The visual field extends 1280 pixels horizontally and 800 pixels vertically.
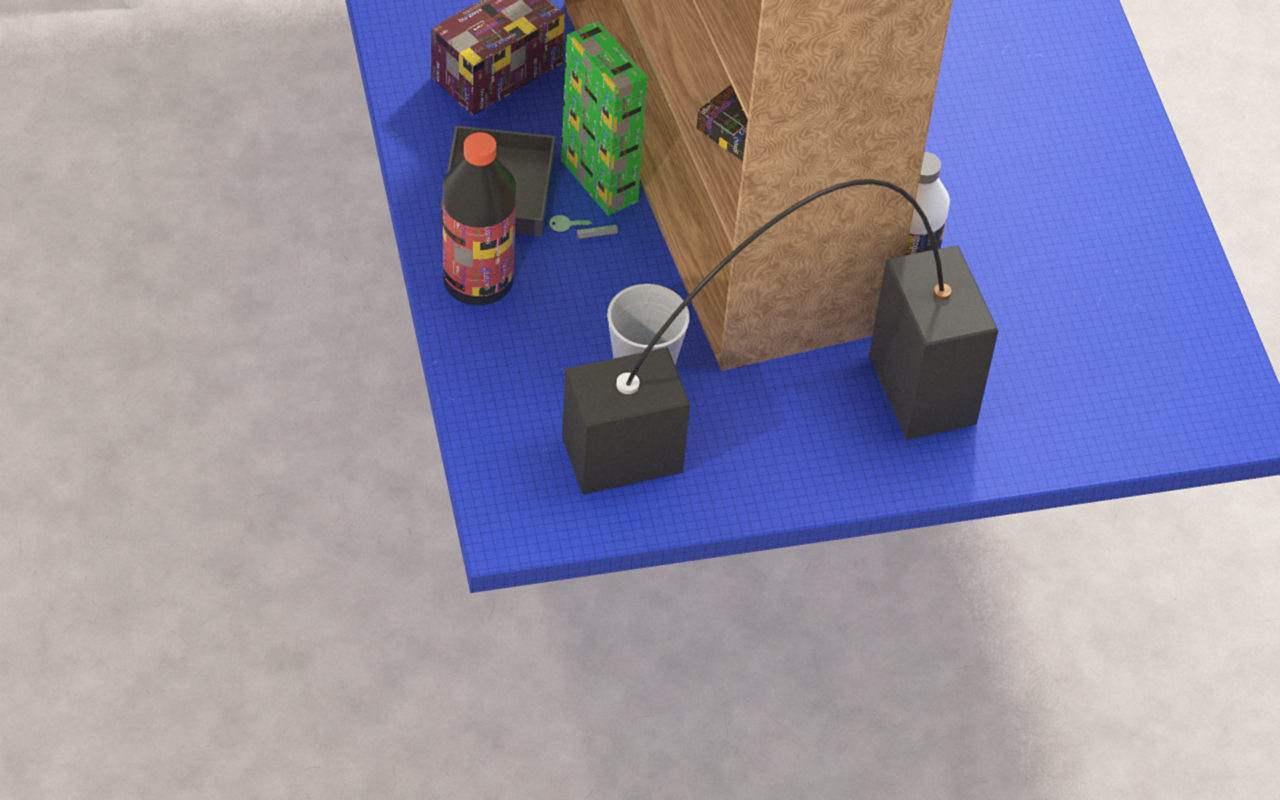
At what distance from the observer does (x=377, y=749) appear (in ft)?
11.916

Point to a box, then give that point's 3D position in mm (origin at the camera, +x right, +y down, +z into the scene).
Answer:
[603,117], at (-36, -276, 3008)

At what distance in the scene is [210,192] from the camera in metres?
4.139

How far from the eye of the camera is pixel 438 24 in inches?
124.02

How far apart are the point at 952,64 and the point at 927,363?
0.516 meters

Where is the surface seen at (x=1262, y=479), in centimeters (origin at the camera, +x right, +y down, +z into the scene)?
(79.6, 10.2, 393.9)

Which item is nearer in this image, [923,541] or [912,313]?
[912,313]

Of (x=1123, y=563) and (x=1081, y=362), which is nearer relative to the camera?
(x=1081, y=362)

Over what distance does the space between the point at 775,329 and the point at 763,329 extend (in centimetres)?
1.3

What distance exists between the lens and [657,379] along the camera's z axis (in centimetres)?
284.2

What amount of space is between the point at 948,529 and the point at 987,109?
79.8cm

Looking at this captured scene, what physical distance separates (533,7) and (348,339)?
93.0cm

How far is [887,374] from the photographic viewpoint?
2.965m

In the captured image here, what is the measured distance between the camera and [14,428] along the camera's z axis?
153.02 inches

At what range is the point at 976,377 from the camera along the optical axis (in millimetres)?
2901

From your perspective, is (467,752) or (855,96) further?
(467,752)

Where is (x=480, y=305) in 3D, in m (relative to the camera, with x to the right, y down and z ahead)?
(-0.157, -0.093, 3.026)

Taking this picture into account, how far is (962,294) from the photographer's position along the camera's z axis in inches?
113.04
